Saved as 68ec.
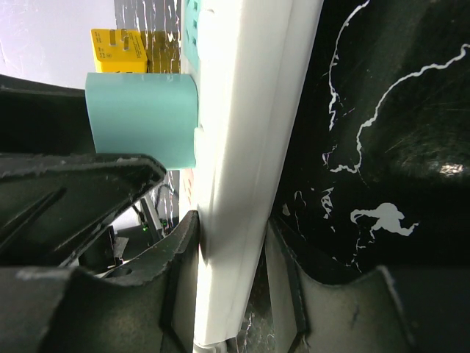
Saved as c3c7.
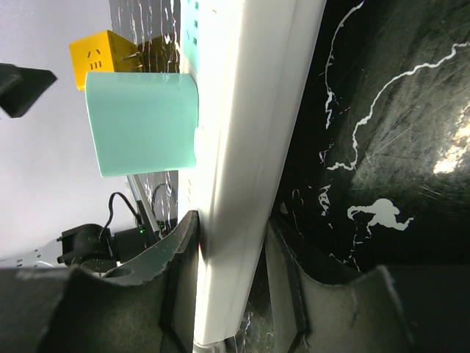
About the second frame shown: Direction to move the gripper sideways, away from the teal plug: right.
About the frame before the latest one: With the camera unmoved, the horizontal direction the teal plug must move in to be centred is right.
